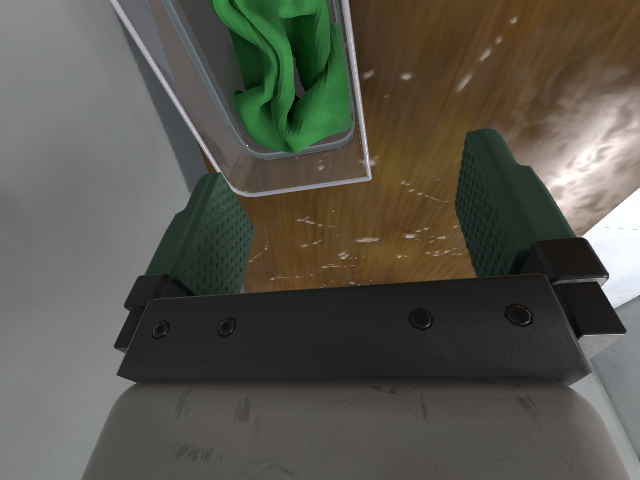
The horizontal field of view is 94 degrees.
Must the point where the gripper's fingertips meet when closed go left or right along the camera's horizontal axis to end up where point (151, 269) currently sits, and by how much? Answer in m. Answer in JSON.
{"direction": "left", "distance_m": 0.064}

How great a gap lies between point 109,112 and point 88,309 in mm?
184

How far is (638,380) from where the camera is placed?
7.783 ft

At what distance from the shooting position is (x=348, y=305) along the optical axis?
0.217 ft

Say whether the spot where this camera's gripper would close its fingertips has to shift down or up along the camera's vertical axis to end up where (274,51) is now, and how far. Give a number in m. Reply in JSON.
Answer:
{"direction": "up", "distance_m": 0.114}

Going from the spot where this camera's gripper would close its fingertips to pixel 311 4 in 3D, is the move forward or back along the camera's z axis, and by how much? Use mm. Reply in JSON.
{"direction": "forward", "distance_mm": 58}

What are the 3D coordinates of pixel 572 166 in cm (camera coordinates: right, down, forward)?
(27.6, -8.0, 32.8)

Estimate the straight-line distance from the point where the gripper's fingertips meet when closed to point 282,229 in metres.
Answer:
0.318

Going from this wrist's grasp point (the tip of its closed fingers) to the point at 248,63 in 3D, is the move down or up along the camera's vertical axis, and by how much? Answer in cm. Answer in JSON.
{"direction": "up", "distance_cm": 12.0}

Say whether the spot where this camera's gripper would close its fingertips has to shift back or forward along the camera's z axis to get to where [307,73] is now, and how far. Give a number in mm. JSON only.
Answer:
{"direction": "forward", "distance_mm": 115}

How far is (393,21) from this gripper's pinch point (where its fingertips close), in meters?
0.188

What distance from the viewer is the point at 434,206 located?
387mm

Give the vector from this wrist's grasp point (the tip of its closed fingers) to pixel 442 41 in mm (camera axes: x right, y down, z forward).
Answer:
(90, -138, 113)

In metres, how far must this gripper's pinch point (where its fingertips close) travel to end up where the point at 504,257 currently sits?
0.068

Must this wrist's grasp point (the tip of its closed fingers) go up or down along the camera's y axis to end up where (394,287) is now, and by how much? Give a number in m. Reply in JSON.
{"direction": "down", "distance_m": 0.032}

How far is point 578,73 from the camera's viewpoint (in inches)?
10.06

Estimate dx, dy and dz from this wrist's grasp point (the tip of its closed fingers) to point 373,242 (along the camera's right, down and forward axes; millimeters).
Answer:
(71, 26, 323)

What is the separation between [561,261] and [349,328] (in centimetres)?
5.0

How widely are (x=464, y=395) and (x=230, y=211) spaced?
0.350 ft

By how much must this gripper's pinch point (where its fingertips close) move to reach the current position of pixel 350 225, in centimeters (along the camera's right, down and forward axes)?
(3.4, 0.1, 29.6)
